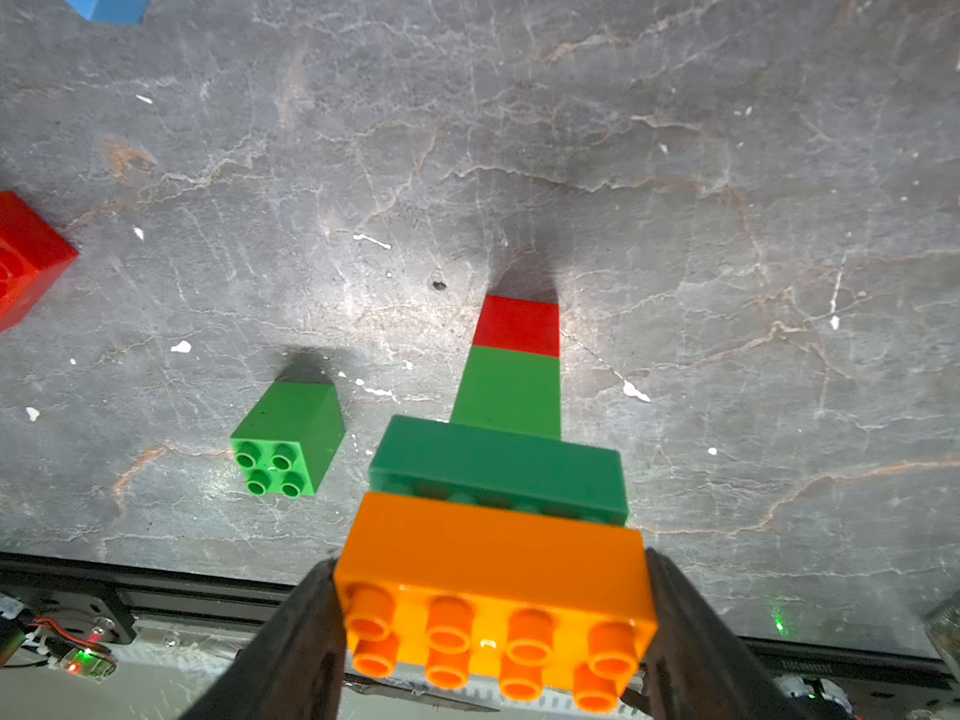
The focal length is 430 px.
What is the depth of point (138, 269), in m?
0.191
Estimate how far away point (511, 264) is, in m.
0.177
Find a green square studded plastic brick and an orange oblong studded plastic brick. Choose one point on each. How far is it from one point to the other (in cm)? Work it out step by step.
Green square studded plastic brick: at (287, 437), depth ≈ 18.4 cm
Orange oblong studded plastic brick: at (533, 588), depth ≈ 8.4 cm
Difference in the image plane ≈ 9.7 cm
Depth difference = 18.4 − 8.4 = 10.0 cm
Straight-line distance = √(difference in the image plane² + depth difference²) = √(9.7² + 10.0²) = 13.9 cm
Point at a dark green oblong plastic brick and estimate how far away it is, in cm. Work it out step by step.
Pixel: (444, 461)
Edges: (376, 451), (624, 486)
Size in pixels = √((624 − 376)² + (486 − 451)²) = 250 px
Real size ≈ 6.3 cm
Distance = focal length × real size / size in pixels = 430 × 6.3 / 250 = 10.8 cm
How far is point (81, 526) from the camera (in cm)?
29.1
